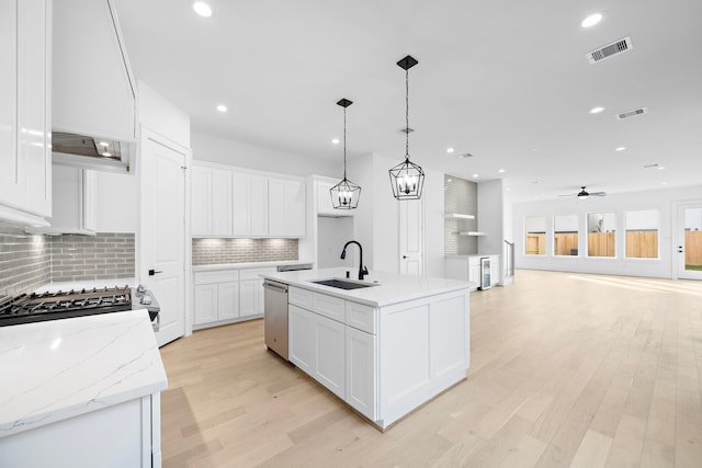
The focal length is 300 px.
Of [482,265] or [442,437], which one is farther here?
[482,265]

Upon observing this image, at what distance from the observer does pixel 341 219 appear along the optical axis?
606cm

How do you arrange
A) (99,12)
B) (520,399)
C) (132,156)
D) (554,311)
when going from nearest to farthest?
(99,12)
(132,156)
(520,399)
(554,311)

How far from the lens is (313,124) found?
13.7ft

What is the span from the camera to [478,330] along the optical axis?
13.8 ft

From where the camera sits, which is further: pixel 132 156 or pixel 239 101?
pixel 239 101

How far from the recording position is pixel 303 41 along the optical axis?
2453 millimetres

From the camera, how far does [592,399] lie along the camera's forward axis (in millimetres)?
2424

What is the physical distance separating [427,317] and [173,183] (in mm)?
3382

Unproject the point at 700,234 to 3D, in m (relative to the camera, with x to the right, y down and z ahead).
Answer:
(10.15, 0.00, 8.65)

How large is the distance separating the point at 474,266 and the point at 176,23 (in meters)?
6.84

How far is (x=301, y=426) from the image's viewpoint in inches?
81.9

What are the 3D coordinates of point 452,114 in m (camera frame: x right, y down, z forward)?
(1.32, -1.55, 3.87)

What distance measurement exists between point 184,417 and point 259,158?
401 centimetres

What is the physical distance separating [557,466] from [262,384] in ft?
7.25

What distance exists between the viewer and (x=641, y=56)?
260 cm

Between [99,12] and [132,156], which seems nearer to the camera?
[99,12]

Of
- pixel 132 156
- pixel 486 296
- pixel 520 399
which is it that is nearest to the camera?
pixel 132 156

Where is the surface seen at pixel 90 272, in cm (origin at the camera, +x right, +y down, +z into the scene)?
(-250, 37, 285)

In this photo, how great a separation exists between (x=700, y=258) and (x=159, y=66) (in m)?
13.5

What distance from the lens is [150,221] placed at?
336cm

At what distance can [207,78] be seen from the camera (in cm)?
301

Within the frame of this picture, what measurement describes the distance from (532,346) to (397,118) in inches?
131
